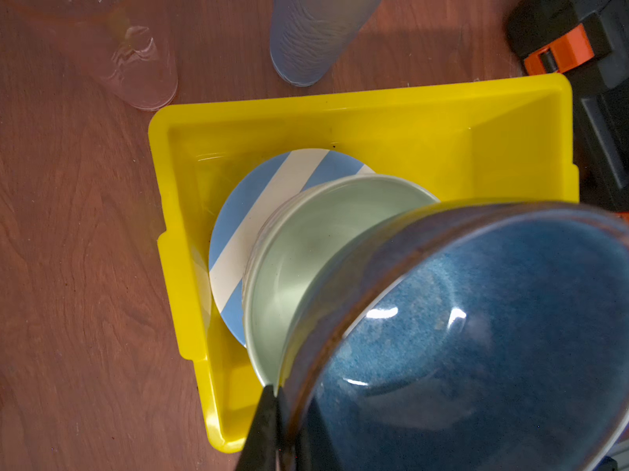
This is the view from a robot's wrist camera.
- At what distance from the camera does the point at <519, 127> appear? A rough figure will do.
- 305 mm
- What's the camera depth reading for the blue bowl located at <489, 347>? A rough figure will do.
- 139 mm
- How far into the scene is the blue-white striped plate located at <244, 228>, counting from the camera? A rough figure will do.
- 240 mm
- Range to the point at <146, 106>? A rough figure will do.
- 243 mm
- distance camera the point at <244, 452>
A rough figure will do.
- 62 mm
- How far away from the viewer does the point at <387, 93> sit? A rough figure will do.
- 226 mm
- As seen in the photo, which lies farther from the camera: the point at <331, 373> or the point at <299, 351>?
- the point at <331, 373>
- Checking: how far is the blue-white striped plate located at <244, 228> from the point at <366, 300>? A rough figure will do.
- 193 mm
